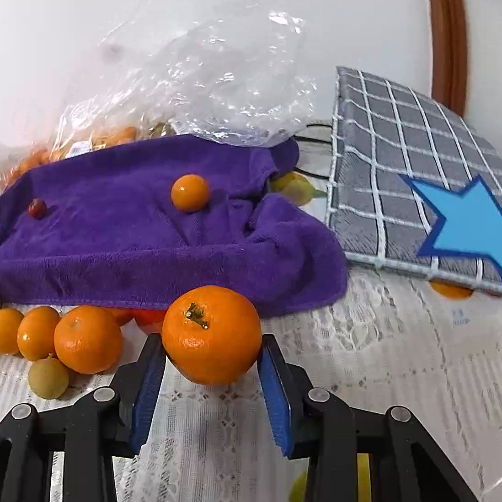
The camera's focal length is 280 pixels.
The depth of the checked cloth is 21.1 centimeters.
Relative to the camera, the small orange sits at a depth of 21.8 centimeters.
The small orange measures 3.2 centimeters across.
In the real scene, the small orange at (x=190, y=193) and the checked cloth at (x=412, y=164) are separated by 21.8 centimeters, point to point.
